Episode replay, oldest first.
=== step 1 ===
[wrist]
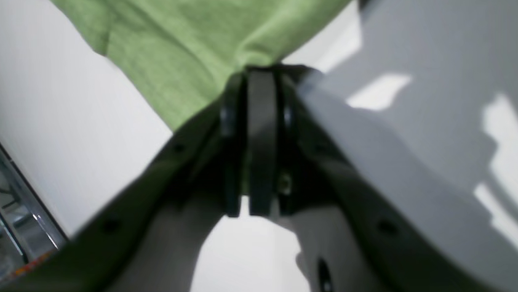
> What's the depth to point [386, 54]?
9.5 cm
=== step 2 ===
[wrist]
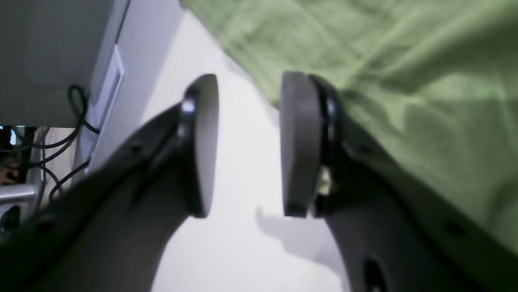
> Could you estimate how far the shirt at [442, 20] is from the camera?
13.6 cm
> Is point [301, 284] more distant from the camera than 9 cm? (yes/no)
yes
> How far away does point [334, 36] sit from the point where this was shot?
18.2 cm
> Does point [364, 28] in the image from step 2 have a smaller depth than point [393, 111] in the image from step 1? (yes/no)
no
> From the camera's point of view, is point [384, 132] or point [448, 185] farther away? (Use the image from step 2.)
point [384, 132]
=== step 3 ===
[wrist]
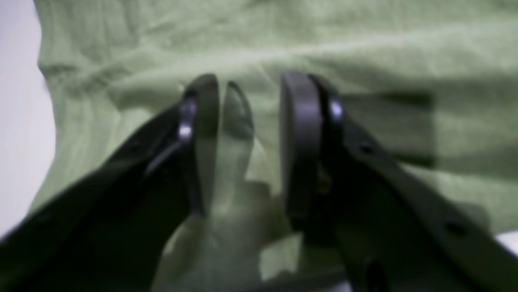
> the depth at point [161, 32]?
16.8 cm
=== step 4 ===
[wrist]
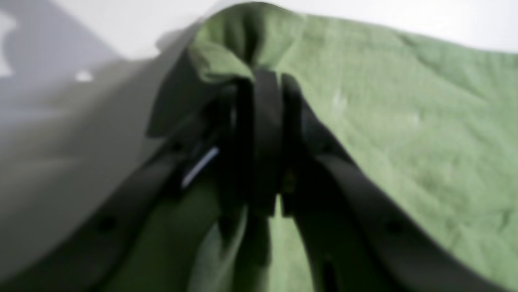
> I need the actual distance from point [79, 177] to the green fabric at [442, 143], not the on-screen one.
16.2 cm
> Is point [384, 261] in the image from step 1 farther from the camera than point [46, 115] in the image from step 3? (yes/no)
no
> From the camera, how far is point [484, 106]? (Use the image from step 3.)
9.8 cm
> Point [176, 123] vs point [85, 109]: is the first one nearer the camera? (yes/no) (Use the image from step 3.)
yes
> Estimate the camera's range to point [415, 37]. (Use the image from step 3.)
11.0 cm
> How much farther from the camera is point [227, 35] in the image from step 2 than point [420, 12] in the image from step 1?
17.0 cm
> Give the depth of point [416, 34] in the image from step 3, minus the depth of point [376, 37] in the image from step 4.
-3.5 cm
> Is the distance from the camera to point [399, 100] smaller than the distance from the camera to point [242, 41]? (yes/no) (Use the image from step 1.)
yes
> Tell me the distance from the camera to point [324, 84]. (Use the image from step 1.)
11.2 cm
